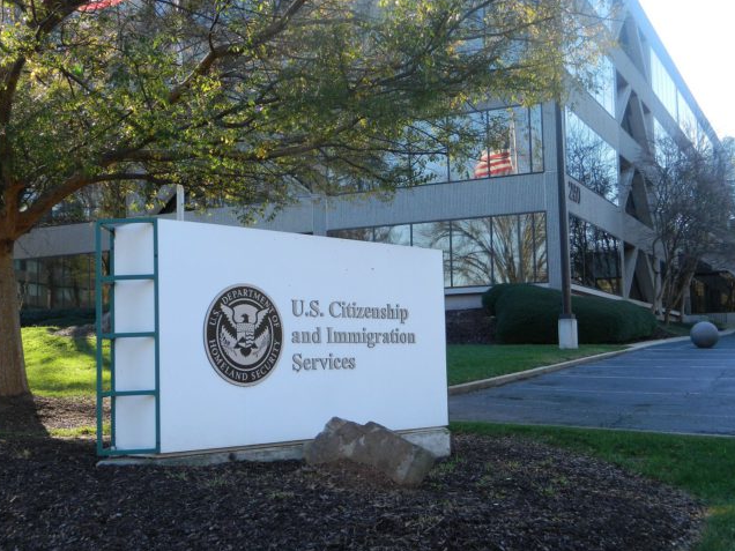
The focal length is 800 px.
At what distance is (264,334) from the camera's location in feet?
22.0

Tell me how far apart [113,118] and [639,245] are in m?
31.9

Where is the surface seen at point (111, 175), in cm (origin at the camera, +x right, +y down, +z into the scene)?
(-364, -143, 1139)

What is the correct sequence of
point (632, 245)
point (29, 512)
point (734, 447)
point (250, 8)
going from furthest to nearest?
point (632, 245) > point (250, 8) > point (734, 447) > point (29, 512)

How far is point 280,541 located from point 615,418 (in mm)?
6831

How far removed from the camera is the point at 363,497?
17.4 feet

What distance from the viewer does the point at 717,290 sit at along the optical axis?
54358 mm

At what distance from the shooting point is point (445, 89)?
936cm

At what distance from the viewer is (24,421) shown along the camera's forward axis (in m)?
10.4

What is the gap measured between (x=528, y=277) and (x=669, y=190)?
10.9 meters

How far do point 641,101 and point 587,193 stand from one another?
1286 centimetres

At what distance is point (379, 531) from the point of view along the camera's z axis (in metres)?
4.67

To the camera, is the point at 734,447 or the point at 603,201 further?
the point at 603,201

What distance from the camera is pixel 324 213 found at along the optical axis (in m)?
31.3

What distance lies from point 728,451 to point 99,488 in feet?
19.2

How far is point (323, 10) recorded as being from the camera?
10167 millimetres

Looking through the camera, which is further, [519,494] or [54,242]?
[54,242]

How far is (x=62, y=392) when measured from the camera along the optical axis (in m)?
14.1

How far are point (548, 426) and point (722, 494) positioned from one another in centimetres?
290

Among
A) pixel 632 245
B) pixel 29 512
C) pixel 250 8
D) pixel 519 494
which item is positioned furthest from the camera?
pixel 632 245

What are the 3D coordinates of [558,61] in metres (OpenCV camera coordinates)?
(2.34, -2.62, 9.80)

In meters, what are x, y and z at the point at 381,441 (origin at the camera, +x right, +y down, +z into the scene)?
(0.11, 1.24, 5.92)

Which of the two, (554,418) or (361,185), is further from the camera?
(361,185)
